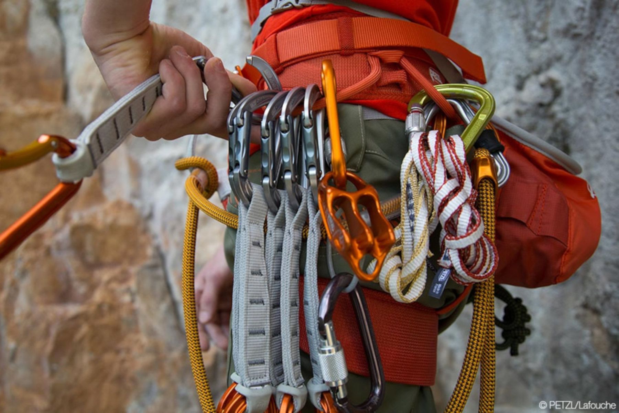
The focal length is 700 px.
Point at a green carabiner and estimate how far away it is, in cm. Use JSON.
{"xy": [468, 95], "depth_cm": 57.7}
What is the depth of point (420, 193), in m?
0.54
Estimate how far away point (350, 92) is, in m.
0.56
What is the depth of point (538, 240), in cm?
58.6
